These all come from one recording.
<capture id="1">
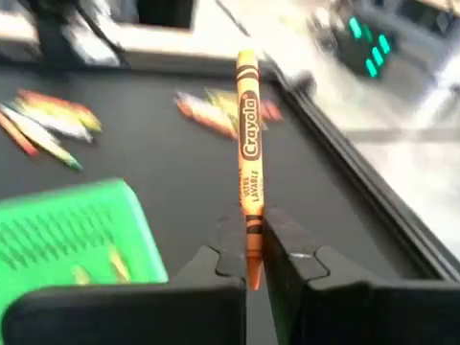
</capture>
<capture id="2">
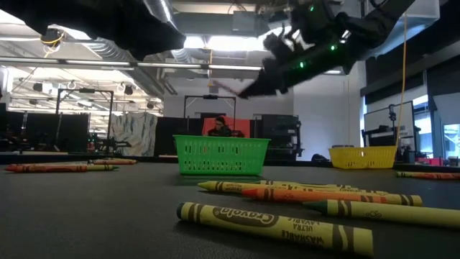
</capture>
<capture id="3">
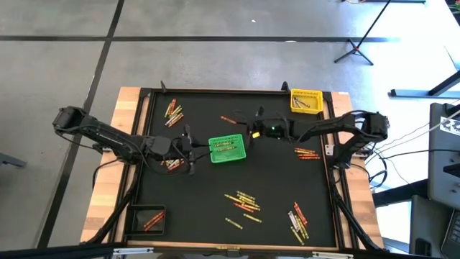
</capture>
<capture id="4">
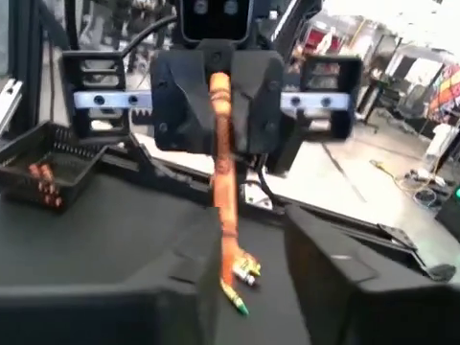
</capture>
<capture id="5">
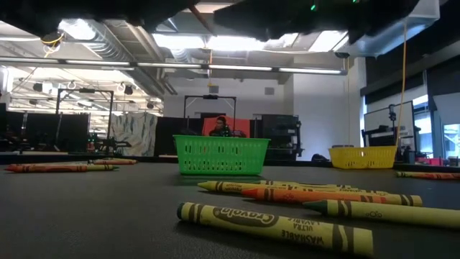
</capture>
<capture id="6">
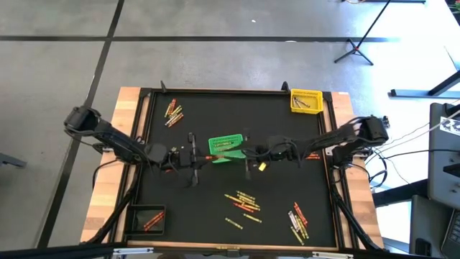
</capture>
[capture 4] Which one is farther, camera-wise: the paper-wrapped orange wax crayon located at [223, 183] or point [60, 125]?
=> point [60, 125]
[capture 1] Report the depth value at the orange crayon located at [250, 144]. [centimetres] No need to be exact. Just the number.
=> 12
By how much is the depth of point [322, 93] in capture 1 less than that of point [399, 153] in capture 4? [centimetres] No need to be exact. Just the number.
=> 196
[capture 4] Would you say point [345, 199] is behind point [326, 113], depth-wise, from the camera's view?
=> Yes
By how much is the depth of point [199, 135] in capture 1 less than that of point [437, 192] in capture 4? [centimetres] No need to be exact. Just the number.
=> 301
